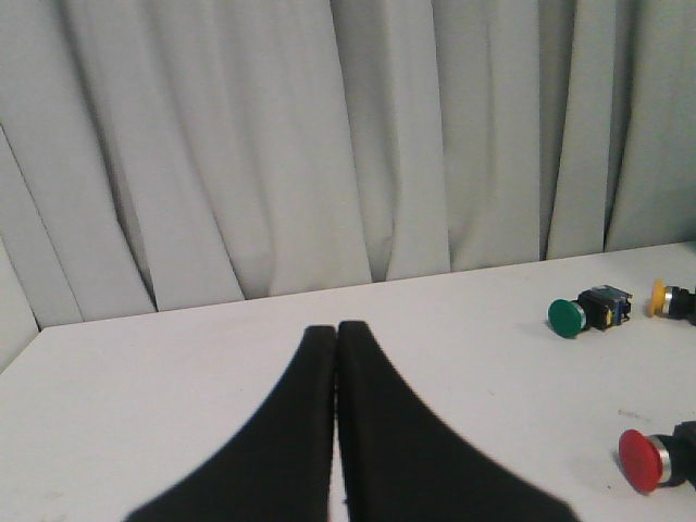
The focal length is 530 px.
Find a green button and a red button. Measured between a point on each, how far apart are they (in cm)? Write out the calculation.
Green button: pixel (567, 315), depth ≈ 54.6 cm
Red button: pixel (642, 461), depth ≈ 36.3 cm
Offset across the image ≈ 7.6 cm
Depth offset = 54.6 - 36.3 = 18.3 cm
Distance = sqrt(offset across the image^2 + depth offset^2) = sqrt(7.6^2 + 18.3^2) = 19.8 cm
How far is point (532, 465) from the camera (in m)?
0.402
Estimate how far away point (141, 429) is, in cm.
48.5
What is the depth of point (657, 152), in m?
0.665
